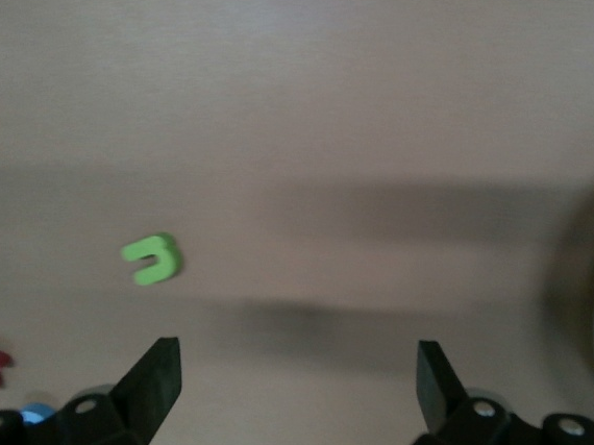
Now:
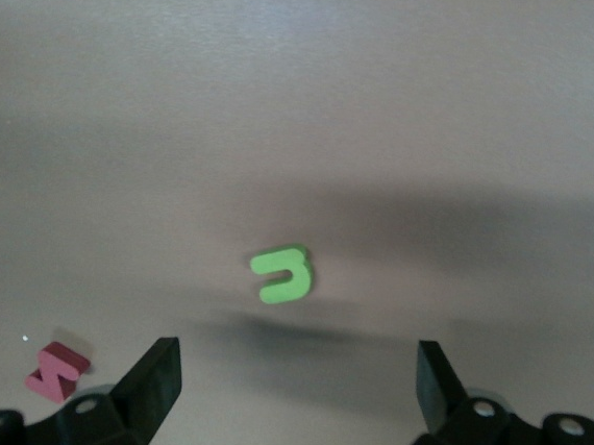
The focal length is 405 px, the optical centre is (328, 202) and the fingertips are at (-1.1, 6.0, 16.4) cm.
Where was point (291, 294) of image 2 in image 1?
[160, 276]
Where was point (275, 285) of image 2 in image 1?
[146, 268]
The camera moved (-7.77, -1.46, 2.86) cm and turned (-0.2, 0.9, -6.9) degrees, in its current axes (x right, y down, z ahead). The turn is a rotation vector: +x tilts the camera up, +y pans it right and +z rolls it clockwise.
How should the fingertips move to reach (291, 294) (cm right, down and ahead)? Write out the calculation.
Same point in image 1: (160, 276)
Lens distortion: small
Without the rotation = (160, 276) rotated by (0.2, -0.9, 6.9) degrees = (145, 254)
Parallax in x = 145 - 291 = -146 px
Pixels from centre = 145 - 328 = -183 px
Depth = (focal length · move right - pixels from centre · move ahead) / parallax = (405 · (-7.77) - (-183) · 2.86) / (-146) = (-3146.85 - (-523.38)) / (-146) = -2623.47 / (-146) = 18.0 cm
Right of the camera = (x - centre x) · depth / focal length = (291 - 328) · 18.0 / 405 = -1.6 cm
Down from the camera = (y - centre y) · depth / focal length = (294 - 202) · 18.0 / 405 = 4.1 cm
Offset = (right, down, depth) - fingertips = (-1.6, 4.1, 18.0) - (-1.1, 6.0, 16.4) = (-0.5, -1.9, 1.6) cm
Is that point where the fingertips would close? no
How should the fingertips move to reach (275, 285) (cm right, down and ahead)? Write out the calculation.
Same point in image 1: (146, 268)
Lens distortion: small
Without the rotation = (146, 268) rotated by (0.2, -0.9, 6.9) degrees = (132, 244)
Parallax in x = 132 - 275 = -143 px
Pixels from centre = 132 - 328 = -196 px
Depth = (focal length · move right - pixels from centre · move ahead) / parallax = (405 · (-7.77) - (-196) · 2.86) / (-143) = (-3146.85 - (-560.56)) / (-143) = -2586.29 / (-143) = 18.1 cm
Right of the camera = (x - centre x) · depth / focal length = (275 - 328) · 18.1 / 405 = -2.4 cm
Down from the camera = (y - centre y) · depth / focal length = (285 - 202) · 18.1 / 405 = 3.7 cm
Offset = (right, down, depth) - fingertips = (-2.4, 3.7, 18.1) - (-1.1, 6.0, 16.4) = (-1.3, -2.3, 1.7) cm
Is that point where the fingertips would close? no
